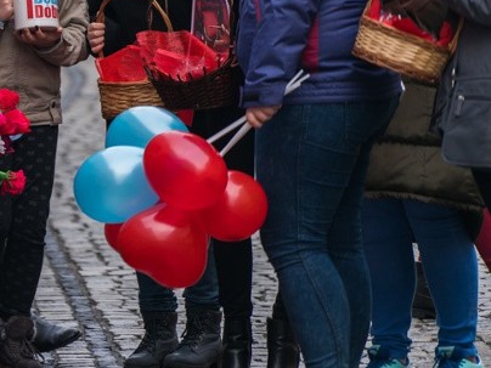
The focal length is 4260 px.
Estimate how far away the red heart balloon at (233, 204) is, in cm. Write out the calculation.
Edges: (234, 170), (234, 242)
Real size ≈ 19.3 cm
Size in the image = 242 - 170 = 72 px
Depth = focal length × real size / size in the image = 4260 × 19.3 / 72 = 1141.9 cm
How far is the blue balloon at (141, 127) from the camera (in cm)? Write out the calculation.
Edges: (107, 127), (188, 129)
Real size ≈ 22.7 cm
Size in the image = √((188 - 107)² + (129 - 127)²) = 81 px
Depth = focal length × real size / size in the image = 4260 × 22.7 / 81 = 1193.9 cm
